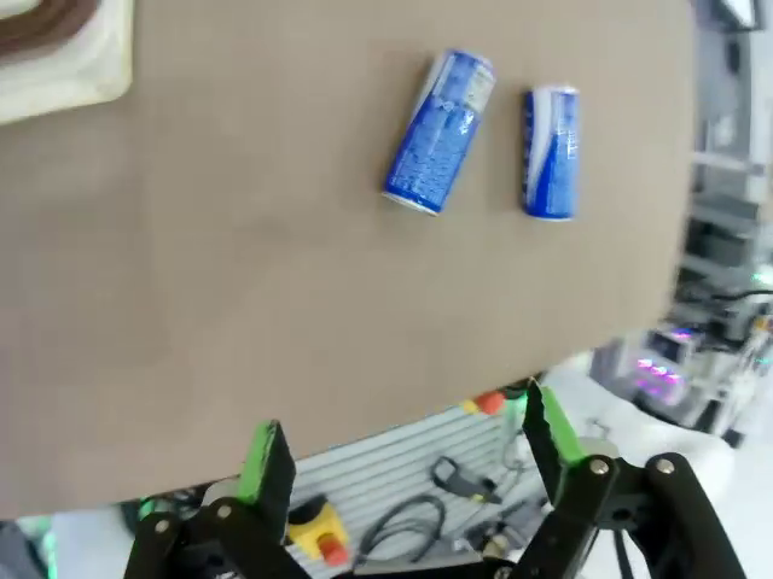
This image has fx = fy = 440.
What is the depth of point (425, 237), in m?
0.402
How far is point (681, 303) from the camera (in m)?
2.082
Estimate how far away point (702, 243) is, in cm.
202.6
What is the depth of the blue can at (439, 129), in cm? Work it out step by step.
Actual size ≈ 5.1 cm
Endpoints: (411, 118), (471, 142)
Size in the image = √((471 - 411)² + (142 - 118)²) = 65 px
Depth = focal length · actual size / size in the image = 440 · 5.1 / 65 = 34.5 cm
